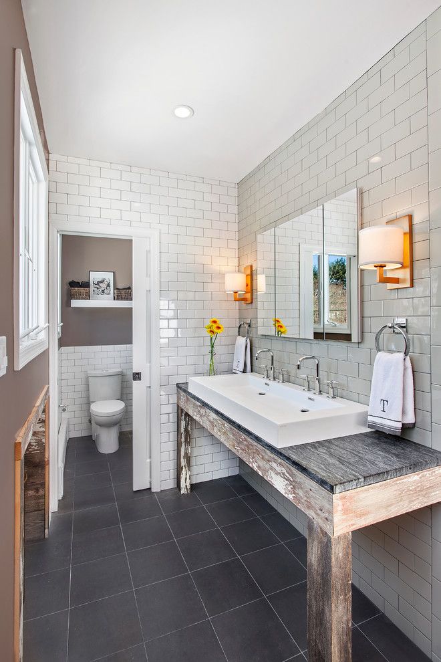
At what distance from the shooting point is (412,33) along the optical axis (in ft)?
5.31

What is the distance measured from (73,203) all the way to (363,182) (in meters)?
2.13

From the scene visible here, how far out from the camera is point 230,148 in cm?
272

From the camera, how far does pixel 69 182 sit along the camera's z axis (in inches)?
111

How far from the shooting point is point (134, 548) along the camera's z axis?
231 centimetres

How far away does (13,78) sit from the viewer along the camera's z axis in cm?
130

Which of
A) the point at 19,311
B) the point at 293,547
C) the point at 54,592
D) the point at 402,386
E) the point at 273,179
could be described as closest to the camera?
the point at 19,311

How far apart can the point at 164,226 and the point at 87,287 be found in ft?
5.48

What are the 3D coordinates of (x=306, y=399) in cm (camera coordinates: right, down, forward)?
(52, 41, 218)

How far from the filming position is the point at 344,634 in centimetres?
125

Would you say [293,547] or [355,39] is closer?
[355,39]

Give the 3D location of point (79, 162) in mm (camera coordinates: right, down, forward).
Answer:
(-1116, -1332, 2850)

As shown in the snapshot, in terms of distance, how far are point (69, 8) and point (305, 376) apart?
2235 mm

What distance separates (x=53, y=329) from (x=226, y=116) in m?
1.92

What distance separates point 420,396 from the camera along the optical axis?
1601 millimetres

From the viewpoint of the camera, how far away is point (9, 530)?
120 cm

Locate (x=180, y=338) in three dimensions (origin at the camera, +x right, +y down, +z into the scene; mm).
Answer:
(-355, 67, 3168)

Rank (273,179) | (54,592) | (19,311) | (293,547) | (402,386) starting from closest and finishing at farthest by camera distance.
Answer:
(19,311)
(402,386)
(54,592)
(293,547)
(273,179)

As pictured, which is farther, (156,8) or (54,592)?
(54,592)

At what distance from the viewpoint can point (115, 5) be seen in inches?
59.1

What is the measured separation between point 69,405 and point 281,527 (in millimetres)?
2873

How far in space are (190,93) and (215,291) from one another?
5.26 feet

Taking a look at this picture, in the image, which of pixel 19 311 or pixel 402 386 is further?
pixel 402 386
